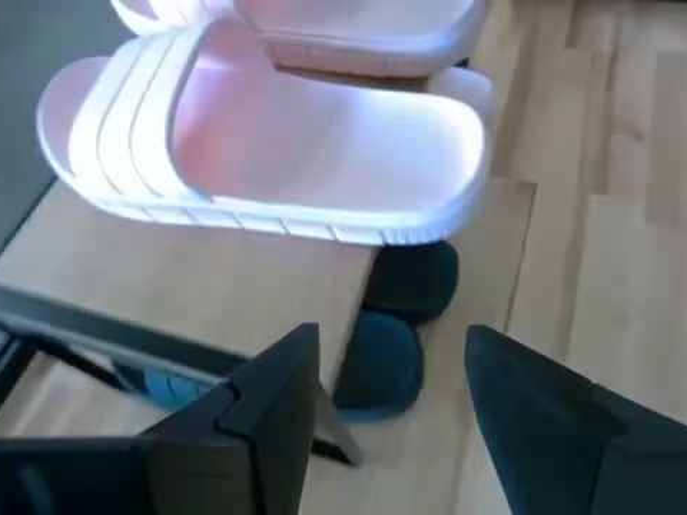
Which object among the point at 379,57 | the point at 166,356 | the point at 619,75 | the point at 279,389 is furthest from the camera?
the point at 619,75

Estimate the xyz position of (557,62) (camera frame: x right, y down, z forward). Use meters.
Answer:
(0.222, -0.203, 0.475)

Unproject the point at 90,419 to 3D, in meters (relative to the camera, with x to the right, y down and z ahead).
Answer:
(-0.197, 0.127, 0.361)

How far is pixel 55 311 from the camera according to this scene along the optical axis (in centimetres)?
20.4

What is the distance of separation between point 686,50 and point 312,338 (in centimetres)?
55.4

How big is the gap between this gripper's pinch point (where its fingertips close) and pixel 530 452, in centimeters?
4.1

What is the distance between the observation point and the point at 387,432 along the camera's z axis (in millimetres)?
323

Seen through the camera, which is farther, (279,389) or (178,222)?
(178,222)

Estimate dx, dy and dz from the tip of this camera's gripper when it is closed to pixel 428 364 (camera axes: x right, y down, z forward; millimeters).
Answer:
(51, 59, 233)

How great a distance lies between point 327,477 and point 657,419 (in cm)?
28.9

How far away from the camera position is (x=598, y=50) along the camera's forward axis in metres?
0.476

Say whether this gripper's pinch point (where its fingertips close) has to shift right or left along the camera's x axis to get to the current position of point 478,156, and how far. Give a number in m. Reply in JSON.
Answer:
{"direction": "right", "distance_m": 0.053}

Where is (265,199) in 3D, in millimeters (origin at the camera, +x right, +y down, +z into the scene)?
(-39, -29, 232)

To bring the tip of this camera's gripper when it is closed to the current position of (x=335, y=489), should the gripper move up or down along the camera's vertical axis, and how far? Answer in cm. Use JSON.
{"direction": "down", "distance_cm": 13.7}

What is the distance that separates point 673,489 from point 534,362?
36 millimetres

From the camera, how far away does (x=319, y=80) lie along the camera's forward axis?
0.282 metres

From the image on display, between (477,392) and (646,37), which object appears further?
(646,37)

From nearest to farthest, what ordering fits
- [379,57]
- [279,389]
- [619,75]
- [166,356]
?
1. [279,389]
2. [166,356]
3. [379,57]
4. [619,75]

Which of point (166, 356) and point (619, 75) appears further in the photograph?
point (619, 75)

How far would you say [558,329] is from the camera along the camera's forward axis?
340mm

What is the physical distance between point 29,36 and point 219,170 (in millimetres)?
2519

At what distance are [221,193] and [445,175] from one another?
0.370 feet

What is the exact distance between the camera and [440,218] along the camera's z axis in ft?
0.711

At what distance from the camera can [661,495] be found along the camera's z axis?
4.7 centimetres

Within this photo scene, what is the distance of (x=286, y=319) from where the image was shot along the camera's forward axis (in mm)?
215

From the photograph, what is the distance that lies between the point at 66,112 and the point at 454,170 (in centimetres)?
21.6

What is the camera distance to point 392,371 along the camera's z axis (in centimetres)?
32.7
